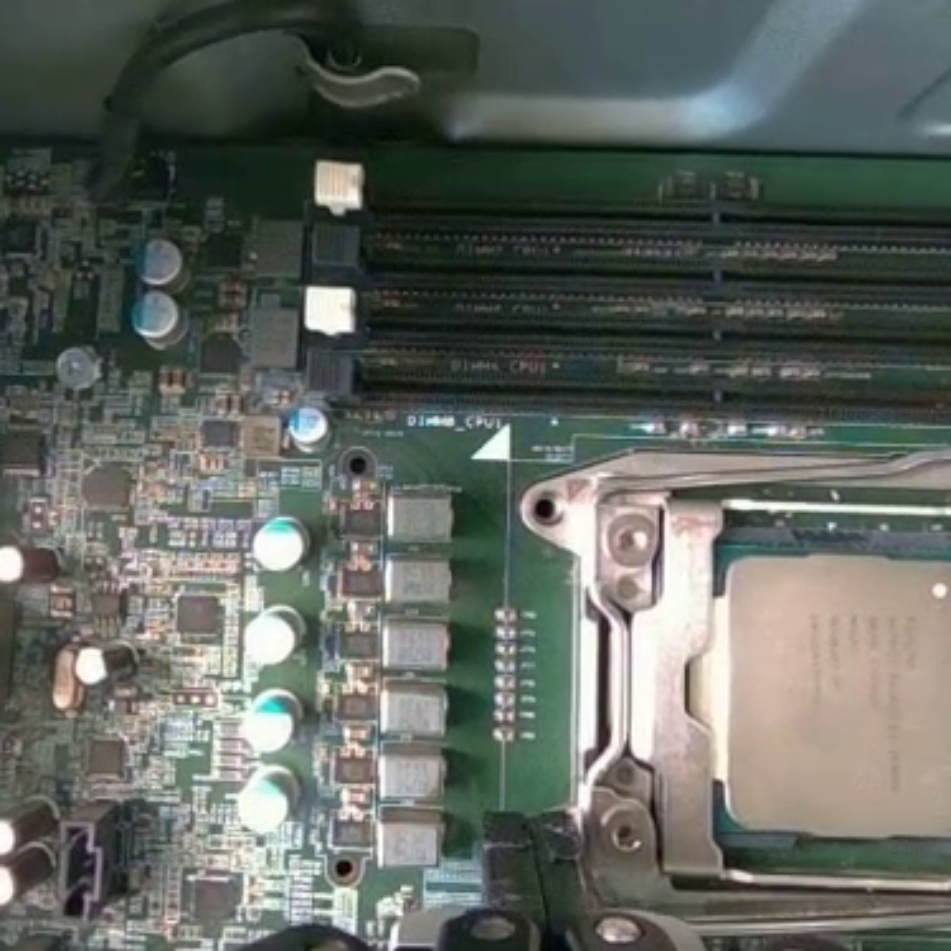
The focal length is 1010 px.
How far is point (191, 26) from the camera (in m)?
0.137
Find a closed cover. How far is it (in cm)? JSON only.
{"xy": [670, 645], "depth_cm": 16.0}
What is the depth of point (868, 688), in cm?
15.7
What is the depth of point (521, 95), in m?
0.169
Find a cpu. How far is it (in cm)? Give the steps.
Location: (850, 691)
Endpoints: (844, 554), (844, 838)
Apparent span = 838 - 554 = 284 px
True span ≈ 4.4 cm
Depth = focal length × true span / apparent span = 1010 × 4.4 / 284 = 15.6 cm
